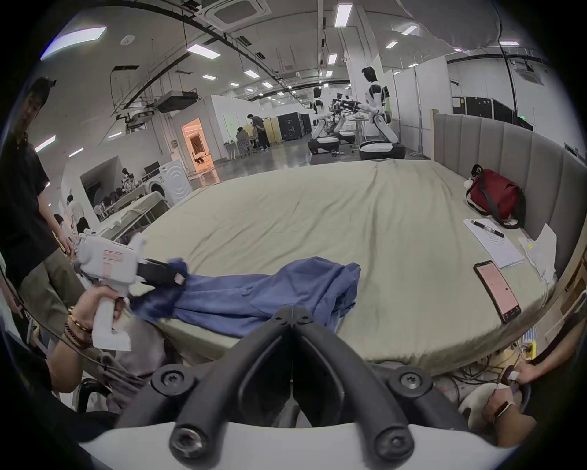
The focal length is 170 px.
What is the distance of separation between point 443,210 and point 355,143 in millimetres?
4537

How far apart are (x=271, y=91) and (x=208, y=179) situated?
203.04 inches

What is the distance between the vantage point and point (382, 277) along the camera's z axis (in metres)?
0.32

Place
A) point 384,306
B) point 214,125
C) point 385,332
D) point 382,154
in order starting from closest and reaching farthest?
point 385,332
point 384,306
point 382,154
point 214,125

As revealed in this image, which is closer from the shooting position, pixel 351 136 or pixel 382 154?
pixel 382 154

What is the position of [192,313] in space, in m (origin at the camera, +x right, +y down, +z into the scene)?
(-0.209, 0.161, 0.296)

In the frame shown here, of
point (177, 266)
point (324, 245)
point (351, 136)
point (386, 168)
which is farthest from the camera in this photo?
point (351, 136)

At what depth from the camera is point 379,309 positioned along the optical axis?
0.859 feet

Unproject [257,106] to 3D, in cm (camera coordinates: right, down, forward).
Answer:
(-161.9, -581.0, 636.7)

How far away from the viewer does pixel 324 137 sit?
3468 millimetres

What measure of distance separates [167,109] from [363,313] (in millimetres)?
8151

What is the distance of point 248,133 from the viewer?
19.371 ft

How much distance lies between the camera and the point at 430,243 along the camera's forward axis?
1.136 feet

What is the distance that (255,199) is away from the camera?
78.2cm

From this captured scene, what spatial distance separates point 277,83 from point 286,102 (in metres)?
1.03

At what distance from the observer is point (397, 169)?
0.80 meters

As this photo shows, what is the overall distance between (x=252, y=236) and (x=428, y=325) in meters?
0.50

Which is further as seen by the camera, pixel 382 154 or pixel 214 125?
pixel 214 125

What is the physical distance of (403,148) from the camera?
1.98 m

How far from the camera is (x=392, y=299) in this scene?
269mm

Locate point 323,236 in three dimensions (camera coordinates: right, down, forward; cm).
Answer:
(8.0, 0.4, 45.5)

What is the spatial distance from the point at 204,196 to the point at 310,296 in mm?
1139

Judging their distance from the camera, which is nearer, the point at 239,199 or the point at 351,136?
the point at 239,199
